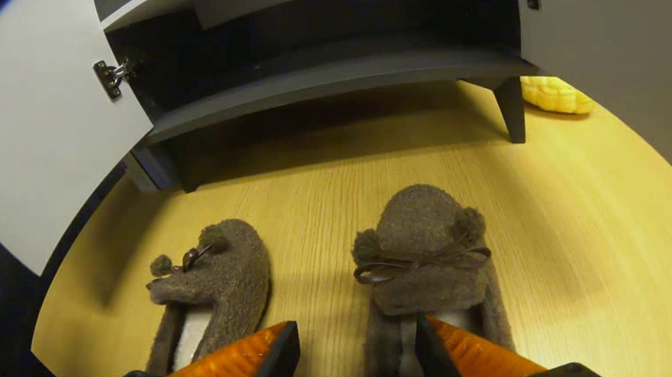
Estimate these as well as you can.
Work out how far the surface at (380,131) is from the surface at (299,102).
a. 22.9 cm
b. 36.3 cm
a
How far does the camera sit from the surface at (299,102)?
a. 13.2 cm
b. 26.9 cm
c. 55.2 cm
c
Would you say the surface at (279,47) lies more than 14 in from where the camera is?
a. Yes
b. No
a
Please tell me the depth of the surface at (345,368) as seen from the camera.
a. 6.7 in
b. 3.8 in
a
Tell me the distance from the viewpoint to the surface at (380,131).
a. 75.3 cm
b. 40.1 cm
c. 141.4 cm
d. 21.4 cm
b
